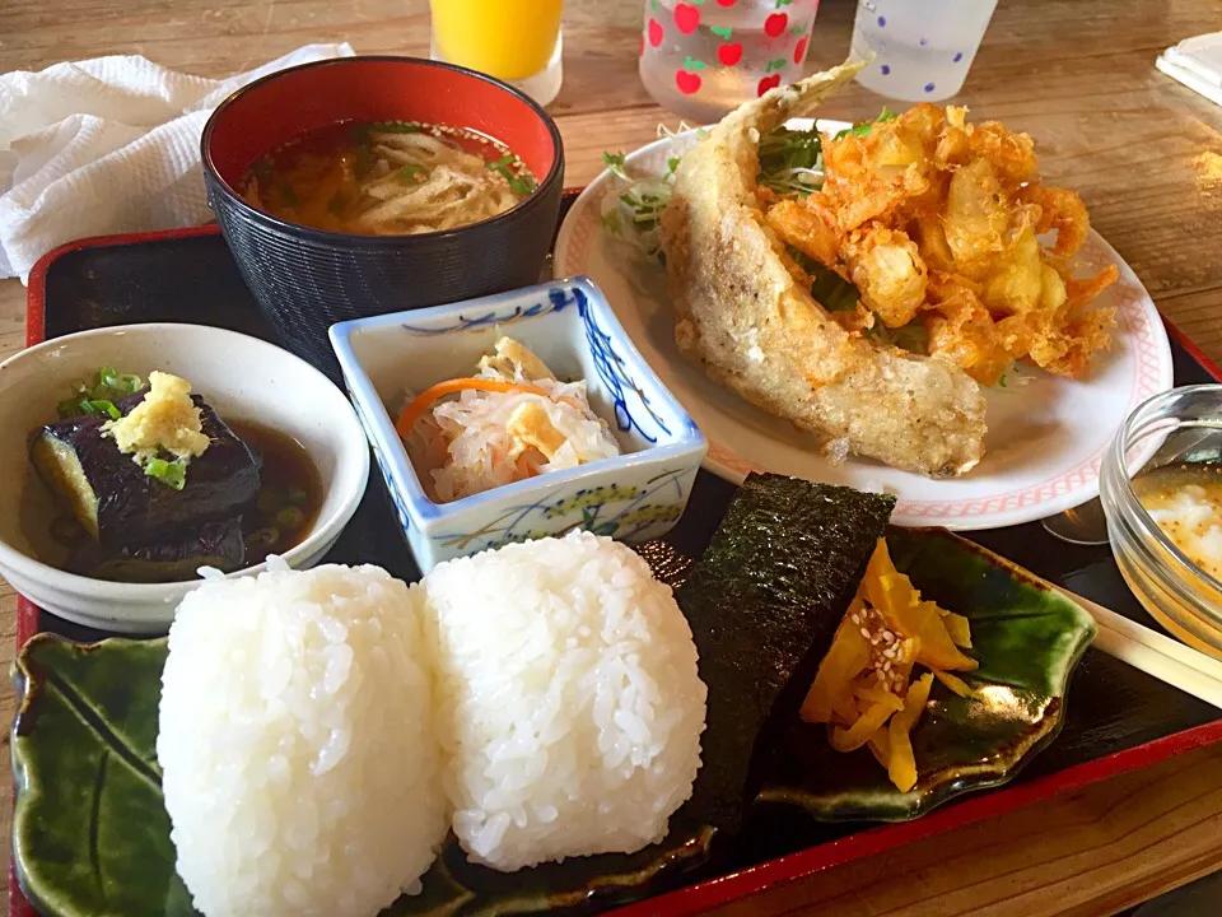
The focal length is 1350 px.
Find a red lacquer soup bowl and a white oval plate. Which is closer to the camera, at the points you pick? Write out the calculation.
Red lacquer soup bowl: pixel (374, 264), depth ≈ 39.2 cm
White oval plate: pixel (1018, 417), depth ≈ 48.1 cm
Comparison: 39.2 < 48.1
Closer to the camera: red lacquer soup bowl
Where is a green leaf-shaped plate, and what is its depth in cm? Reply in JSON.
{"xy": [951, 722], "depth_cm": 37.1}
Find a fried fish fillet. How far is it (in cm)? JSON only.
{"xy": [788, 320], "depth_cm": 44.0}
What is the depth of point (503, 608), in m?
0.33
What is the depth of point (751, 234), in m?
0.45
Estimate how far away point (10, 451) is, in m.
0.38
